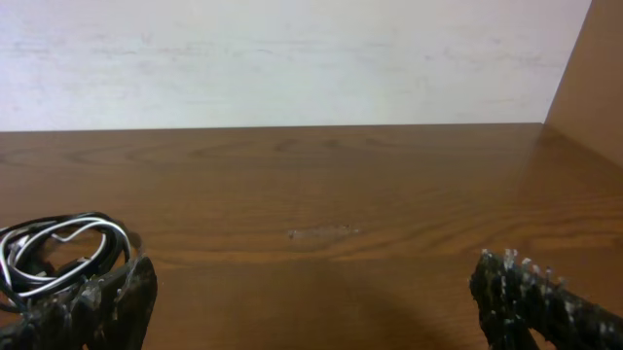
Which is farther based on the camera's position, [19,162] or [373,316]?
[19,162]

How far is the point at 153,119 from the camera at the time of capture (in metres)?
0.583

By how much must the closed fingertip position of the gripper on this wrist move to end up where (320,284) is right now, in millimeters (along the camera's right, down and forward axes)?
(12, 72, 209)

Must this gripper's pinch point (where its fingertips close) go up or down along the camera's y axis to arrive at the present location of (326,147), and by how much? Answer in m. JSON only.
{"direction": "up", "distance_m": 0.081}

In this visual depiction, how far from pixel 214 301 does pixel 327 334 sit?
4.13 inches

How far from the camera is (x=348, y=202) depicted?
0.417m

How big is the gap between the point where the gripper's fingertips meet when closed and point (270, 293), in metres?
0.216

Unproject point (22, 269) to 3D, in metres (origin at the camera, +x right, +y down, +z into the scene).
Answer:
(-0.264, 0.089, 0.290)

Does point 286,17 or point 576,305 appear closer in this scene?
point 576,305

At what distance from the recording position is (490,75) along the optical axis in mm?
601

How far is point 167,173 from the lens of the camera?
47.1cm

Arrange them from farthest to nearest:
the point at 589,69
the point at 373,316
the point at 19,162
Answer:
1. the point at 589,69
2. the point at 19,162
3. the point at 373,316

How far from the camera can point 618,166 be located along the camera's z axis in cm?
51.3

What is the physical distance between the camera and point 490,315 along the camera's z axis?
8.7 cm

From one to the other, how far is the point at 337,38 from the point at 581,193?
437mm

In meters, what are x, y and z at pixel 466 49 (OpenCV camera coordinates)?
(0.287, -0.227, 0.570)

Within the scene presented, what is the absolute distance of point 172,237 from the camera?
0.354m

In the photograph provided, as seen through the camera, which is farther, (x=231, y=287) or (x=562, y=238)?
(x=562, y=238)

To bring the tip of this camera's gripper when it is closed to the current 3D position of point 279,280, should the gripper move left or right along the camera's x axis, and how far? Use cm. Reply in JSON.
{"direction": "left", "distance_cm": 2.8}

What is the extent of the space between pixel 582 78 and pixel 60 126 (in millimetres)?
963

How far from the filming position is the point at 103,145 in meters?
0.543

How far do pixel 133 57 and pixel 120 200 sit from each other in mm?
260

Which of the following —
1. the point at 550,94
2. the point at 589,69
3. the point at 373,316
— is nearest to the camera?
the point at 373,316

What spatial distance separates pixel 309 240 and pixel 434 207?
17.5 cm

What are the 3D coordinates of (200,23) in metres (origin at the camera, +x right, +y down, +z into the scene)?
(-0.175, -0.242, 0.507)

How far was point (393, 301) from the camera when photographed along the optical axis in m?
0.288

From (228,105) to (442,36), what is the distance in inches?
15.87
